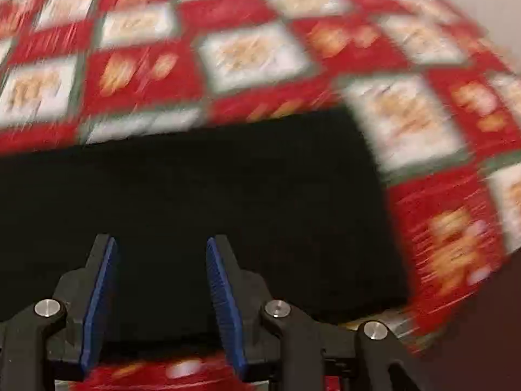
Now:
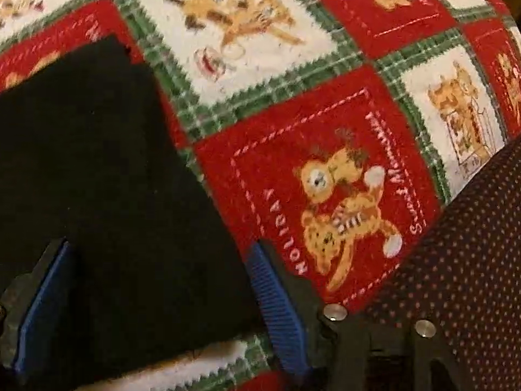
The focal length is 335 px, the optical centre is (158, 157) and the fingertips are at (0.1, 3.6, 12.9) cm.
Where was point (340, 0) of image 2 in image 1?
[462, 118]
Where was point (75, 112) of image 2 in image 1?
[314, 153]
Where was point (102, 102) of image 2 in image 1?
[333, 151]
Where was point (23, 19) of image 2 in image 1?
[256, 72]
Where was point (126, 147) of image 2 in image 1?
[344, 183]
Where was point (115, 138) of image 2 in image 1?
[338, 176]
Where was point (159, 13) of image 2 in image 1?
[362, 102]
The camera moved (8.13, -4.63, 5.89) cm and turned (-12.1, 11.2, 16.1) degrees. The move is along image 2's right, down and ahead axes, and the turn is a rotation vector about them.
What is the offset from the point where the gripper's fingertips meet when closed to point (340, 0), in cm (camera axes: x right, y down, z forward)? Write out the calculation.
In image 1: (462, 118)
Lens distortion: too large to triangulate
Estimated depth ≈ 14.0 cm
Right of the camera ≈ 9.4 cm
Down from the camera ≈ -8.1 cm
Offset = (right, down, depth) - fingertips = (9.4, -8.1, 14.0) - (0.1, 3.6, 12.9) = (9.3, -11.7, 1.1) cm
Is that point where the fingertips would close? no
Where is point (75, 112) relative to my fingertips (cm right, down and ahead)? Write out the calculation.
In image 1: (314, 153)
Lens distortion: too large to triangulate
Estimated depth ≈ 14.5 cm
Right of the camera = (x - centre x) × depth / focal length = (75 - 158) × 14.5 / 335 = -3.6 cm
Down from the camera = (y - centre y) × depth / focal length = (112 - 157) × 14.5 / 335 = -1.9 cm
Offset = (right, down, depth) - fingertips = (-3.6, -1.9, 14.5) - (0.1, 3.6, 12.9) = (-3.7, -5.5, 1.6) cm
Is that point where the fingertips would close? no
